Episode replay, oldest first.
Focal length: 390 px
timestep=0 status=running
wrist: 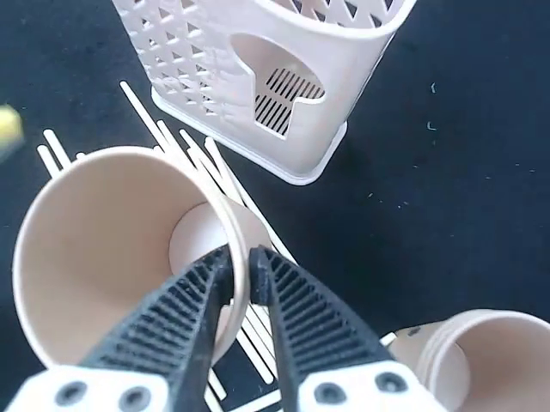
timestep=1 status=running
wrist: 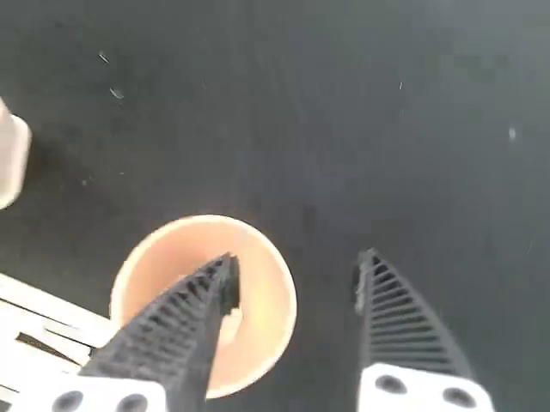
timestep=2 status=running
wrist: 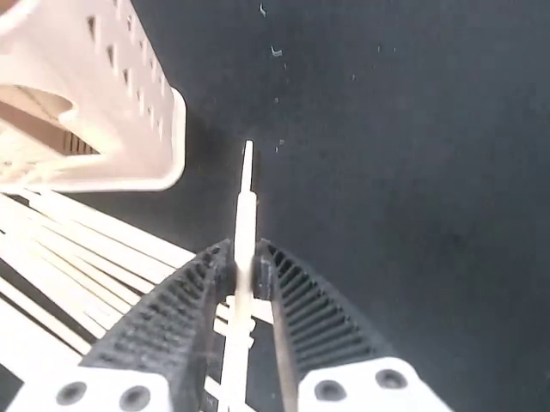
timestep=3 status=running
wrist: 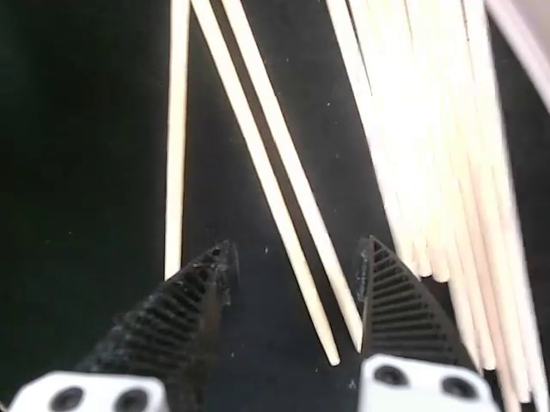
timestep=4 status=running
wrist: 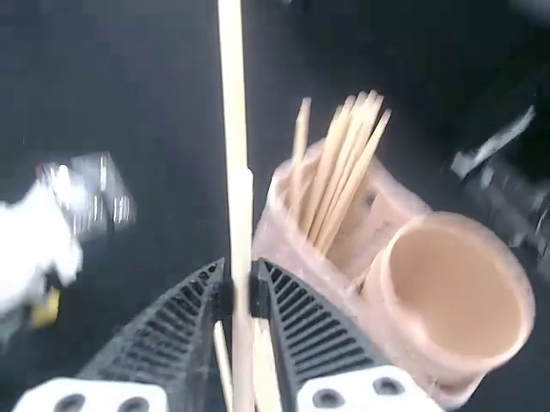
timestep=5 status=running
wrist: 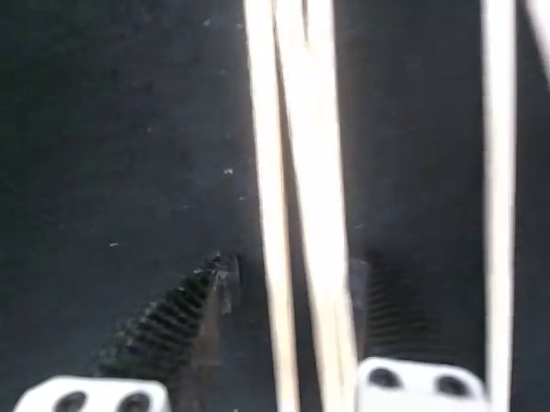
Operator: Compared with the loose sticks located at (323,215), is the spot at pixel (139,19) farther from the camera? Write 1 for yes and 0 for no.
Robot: 0
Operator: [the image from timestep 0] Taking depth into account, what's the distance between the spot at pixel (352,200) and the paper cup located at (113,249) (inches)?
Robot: 6.7 inches
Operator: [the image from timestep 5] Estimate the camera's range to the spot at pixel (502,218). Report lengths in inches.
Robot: 4.7 inches
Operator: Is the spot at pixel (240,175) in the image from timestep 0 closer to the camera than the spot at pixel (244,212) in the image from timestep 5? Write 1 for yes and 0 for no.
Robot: 0
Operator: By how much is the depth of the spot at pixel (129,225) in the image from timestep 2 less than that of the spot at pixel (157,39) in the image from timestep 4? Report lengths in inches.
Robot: 8.9 inches
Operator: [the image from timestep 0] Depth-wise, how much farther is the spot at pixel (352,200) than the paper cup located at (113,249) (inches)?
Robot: 4.4 inches
